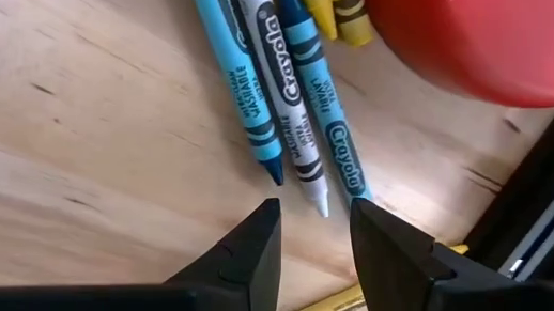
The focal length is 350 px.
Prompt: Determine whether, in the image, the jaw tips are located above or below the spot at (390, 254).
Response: above

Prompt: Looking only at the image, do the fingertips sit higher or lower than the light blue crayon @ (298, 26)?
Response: lower

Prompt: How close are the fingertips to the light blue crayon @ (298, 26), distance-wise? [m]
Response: 0.056 meters

